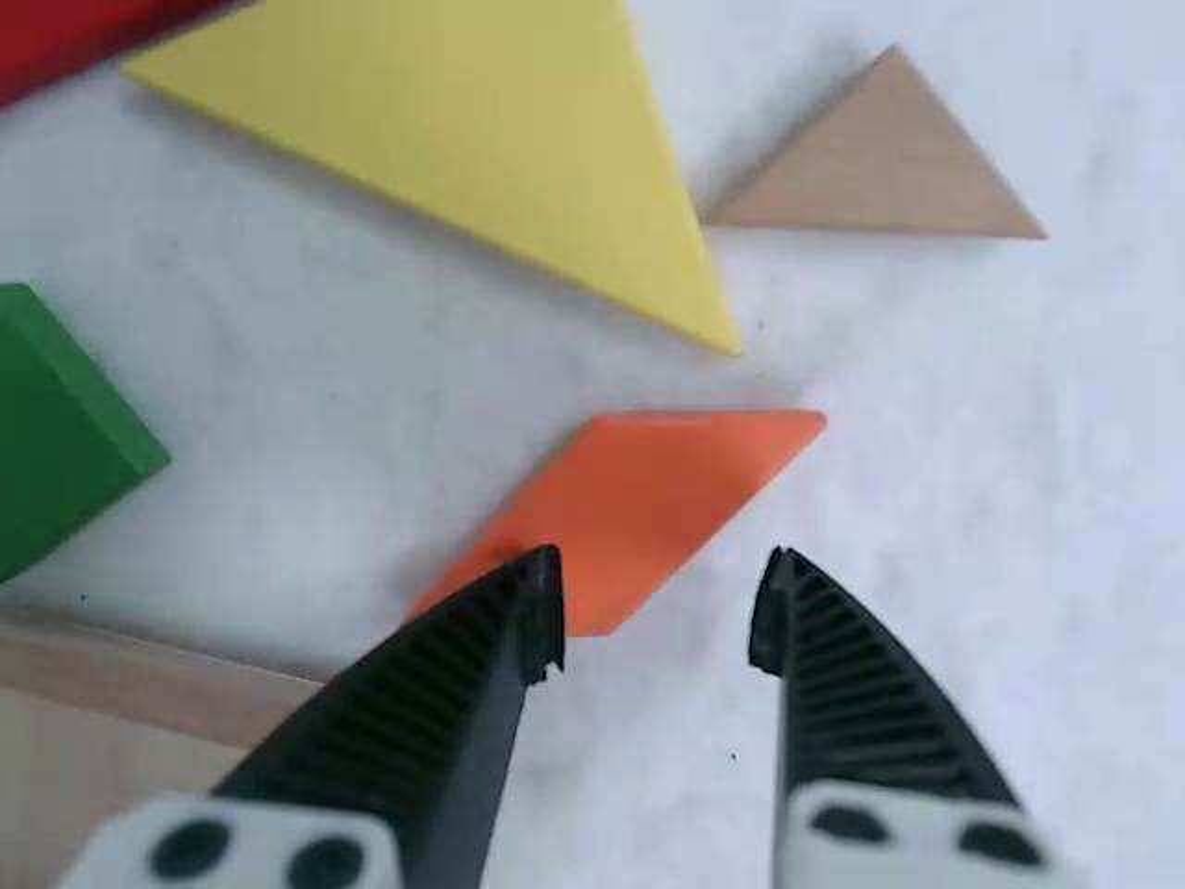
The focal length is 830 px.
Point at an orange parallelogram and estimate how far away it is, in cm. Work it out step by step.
Pixel: (639, 497)
Edge pixels: (556, 452), (674, 574)
Size in the image = √((674 − 556)² + (574 − 452)²) = 170 px
Actual size ≈ 2.8 cm
Depth = focal length × actual size ÷ size in the image = 830 × 2.8 ÷ 170 = 13.7 cm
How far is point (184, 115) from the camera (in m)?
0.123
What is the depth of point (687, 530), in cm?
13.2
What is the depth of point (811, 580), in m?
0.117
